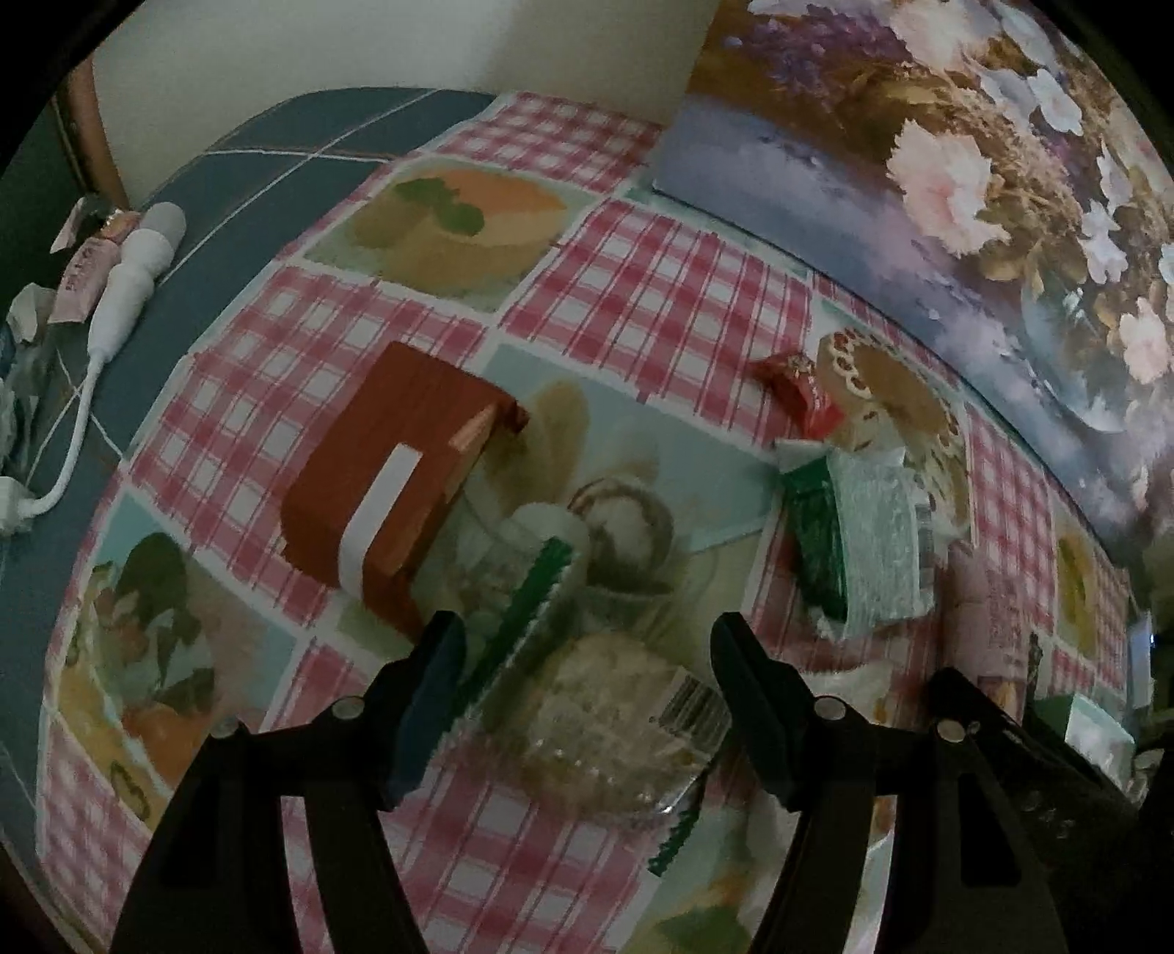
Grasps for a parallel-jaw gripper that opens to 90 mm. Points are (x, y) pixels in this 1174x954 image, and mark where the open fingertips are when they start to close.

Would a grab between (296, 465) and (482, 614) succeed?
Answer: Yes

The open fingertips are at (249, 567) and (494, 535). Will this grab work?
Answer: No

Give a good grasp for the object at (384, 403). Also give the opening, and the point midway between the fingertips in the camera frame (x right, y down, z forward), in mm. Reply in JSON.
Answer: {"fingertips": [[322, 429], [497, 545]], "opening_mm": 72, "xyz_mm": [-56, -7, 128]}

